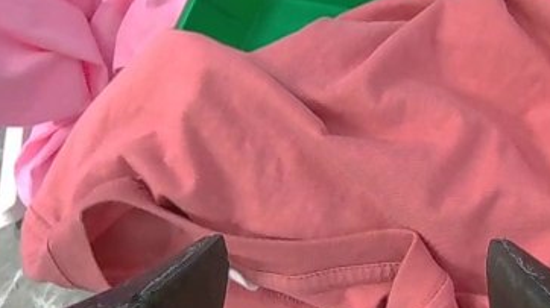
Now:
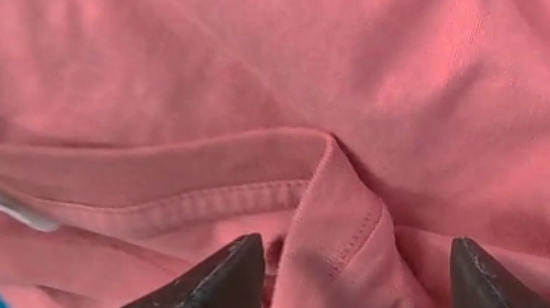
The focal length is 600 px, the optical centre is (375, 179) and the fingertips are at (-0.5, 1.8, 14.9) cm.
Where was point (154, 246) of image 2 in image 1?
[310, 301]
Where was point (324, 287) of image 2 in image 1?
out of view
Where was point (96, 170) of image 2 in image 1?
[283, 253]
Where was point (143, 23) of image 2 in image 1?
[314, 172]
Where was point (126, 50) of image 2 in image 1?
[304, 187]
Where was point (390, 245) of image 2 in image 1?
[452, 298]
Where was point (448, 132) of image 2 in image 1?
[484, 231]
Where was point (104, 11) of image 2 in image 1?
[294, 166]
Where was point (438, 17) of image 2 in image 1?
[475, 164]
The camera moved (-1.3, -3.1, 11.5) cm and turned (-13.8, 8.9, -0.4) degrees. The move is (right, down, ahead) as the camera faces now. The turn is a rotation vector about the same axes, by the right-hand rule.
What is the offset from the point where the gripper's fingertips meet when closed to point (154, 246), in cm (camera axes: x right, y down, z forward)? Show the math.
Same point in image 1: (310, 301)
Lens distortion: small
Corrected for the turn = (310, 301) rotated by (13.8, -8.9, 0.4) degrees = (215, 155)
Shift in y = 155 - 246 = -91 px
Pixels from centre = 155 - 179 = -24 px
Depth = (focal length * move down - pixels from centre * move ahead) / shift = (600 * (-3.1) - (-24) * 11.5) / (-91) = (-1860 - (-276)) / (-91) = -1584 / (-91) = 17.4 cm
Right of the camera = (x - centre x) * depth / focal length = (154 - 375) * 17.4 / 600 = -6.4 cm
Down from the camera = (y - centre y) * depth / focal length = (246 - 179) * 17.4 / 600 = 1.9 cm
From the fingertips = (right, down, depth) - fingertips = (-6.4, 1.9, 17.4) - (-0.5, 1.8, 14.9) = (-5.9, 0.1, 2.5) cm
Is that point where the fingertips would close? no
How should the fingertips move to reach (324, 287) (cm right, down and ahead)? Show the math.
Same point in image 1: out of view, so can't triangulate
Estimated depth ≈ 15.8 cm
Right of the camera = (x - centre x) * depth / focal length = (324 - 375) * 15.8 / 600 = -1.3 cm
Down from the camera = (y - centre y) * depth / focal length = (287 - 179) * 15.8 / 600 = 2.8 cm
From the fingertips = (right, down, depth) - fingertips = (-1.3, 2.8, 15.8) - (-0.5, 1.8, 14.9) = (-0.8, 1.0, 0.9) cm
Is that point where the fingertips would close? maybe
